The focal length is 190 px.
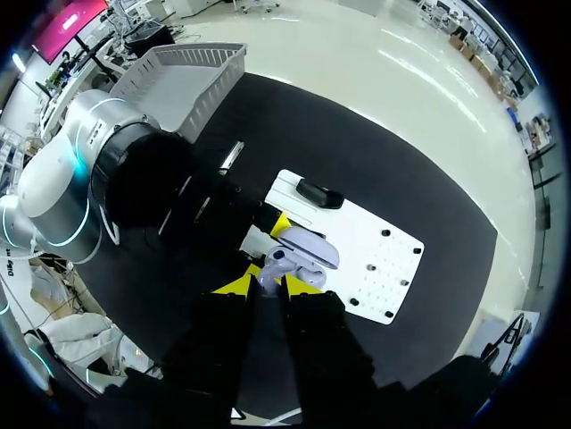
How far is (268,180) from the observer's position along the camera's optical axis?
0.293 m

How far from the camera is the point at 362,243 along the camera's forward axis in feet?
0.875

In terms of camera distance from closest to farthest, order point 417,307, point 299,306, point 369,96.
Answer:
point 299,306
point 417,307
point 369,96

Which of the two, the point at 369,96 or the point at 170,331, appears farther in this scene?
the point at 369,96

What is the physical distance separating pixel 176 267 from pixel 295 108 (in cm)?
35.3

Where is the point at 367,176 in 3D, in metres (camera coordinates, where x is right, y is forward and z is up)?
(0.154, 0.287, 0.054)

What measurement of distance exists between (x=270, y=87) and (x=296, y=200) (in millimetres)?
243

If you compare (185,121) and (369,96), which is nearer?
(185,121)

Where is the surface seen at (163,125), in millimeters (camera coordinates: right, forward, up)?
(-244, 334, 182)

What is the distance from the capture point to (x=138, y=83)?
0.338m

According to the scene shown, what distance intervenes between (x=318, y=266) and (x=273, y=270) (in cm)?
3.3

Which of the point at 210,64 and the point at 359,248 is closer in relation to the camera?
the point at 359,248

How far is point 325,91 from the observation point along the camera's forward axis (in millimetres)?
330

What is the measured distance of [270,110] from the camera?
0.316 metres

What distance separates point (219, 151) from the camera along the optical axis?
0.306 m

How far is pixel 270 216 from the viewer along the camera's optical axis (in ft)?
0.465

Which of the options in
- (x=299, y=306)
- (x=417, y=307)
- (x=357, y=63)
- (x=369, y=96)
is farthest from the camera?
(x=357, y=63)

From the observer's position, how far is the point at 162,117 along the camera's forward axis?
337 millimetres

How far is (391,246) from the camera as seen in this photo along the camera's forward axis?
0.865 ft

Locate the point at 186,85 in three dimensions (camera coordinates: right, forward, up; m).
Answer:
(-0.215, 0.348, 0.298)

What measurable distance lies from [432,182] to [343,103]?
24.3 cm

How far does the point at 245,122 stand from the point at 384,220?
29.4cm

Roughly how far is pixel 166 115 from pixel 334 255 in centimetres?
43.0
